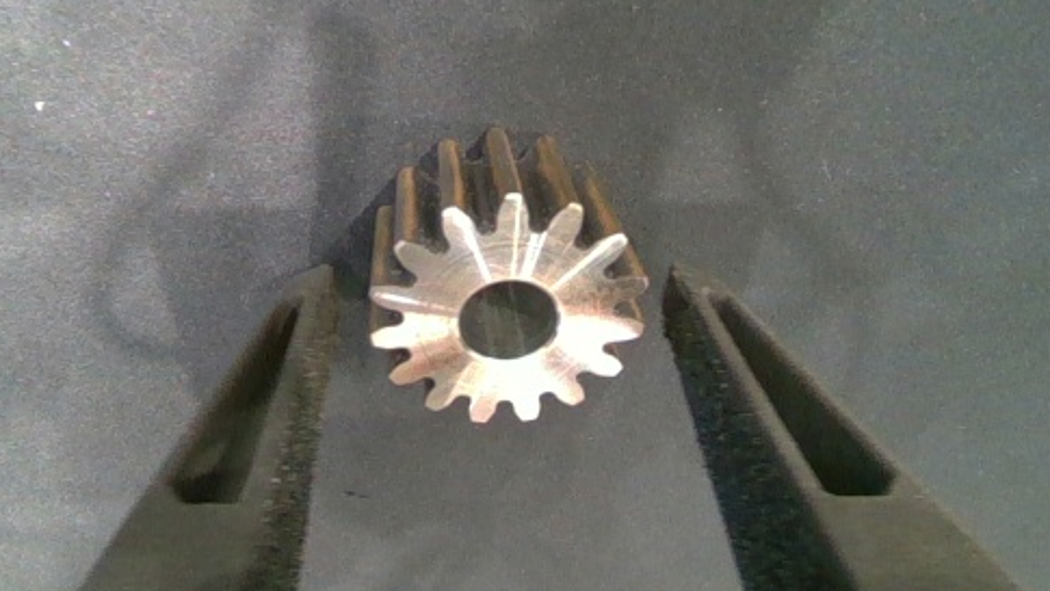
Planning a pinch grasp on the gear: how wide is it?

1.5 in

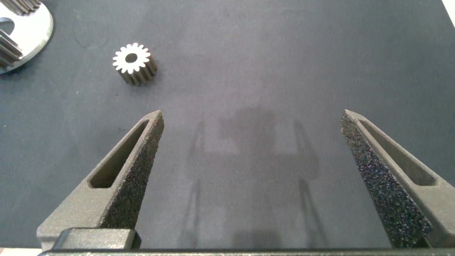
Planning a pinch grasp on the shorter-toothed gear at [135, 65]: how wide is it?

1.6 in

